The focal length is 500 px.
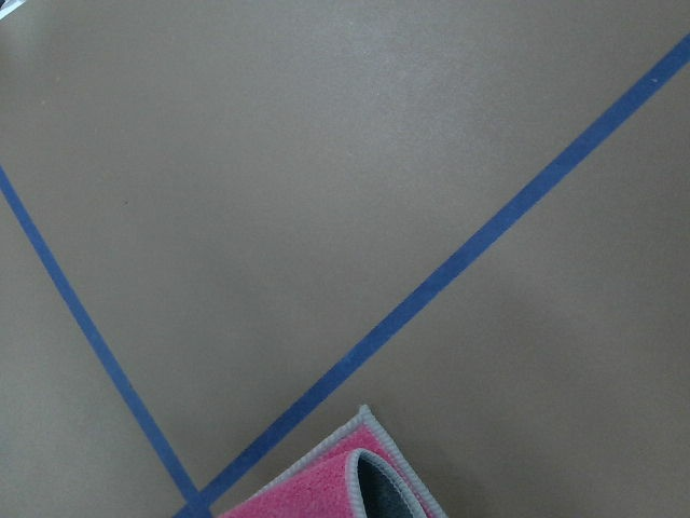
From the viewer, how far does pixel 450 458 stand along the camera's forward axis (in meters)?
0.248

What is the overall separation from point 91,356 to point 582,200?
31.5cm

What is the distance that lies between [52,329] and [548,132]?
343 mm

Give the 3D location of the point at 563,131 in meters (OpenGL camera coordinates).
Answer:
(0.112, 0.065, -0.256)

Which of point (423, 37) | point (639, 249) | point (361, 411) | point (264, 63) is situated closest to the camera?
point (639, 249)

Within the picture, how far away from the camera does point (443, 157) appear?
275 millimetres

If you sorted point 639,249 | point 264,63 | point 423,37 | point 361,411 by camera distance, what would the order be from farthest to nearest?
point 264,63 → point 423,37 → point 361,411 → point 639,249

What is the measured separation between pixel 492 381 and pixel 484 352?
0.048 feet

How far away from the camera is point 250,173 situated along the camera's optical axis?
0.315 meters

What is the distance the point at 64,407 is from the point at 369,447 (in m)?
0.215

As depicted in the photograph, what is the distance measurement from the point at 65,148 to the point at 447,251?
29.7cm

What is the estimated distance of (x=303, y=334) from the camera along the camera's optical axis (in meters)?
0.285

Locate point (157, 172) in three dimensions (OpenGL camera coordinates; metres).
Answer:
(-0.128, 0.058, -0.340)

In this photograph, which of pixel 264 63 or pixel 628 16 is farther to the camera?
pixel 264 63

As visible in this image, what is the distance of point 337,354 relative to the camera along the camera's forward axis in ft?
0.905

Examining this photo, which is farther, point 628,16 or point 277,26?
point 277,26

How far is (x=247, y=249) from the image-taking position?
0.306m

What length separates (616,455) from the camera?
22.5cm

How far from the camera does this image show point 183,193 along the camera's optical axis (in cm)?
33.0

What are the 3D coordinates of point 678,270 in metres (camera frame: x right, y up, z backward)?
(0.154, -0.006, -0.229)

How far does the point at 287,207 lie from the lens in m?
0.302

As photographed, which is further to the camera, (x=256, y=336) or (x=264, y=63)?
(x=264, y=63)

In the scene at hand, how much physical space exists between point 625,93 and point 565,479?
19.0 centimetres
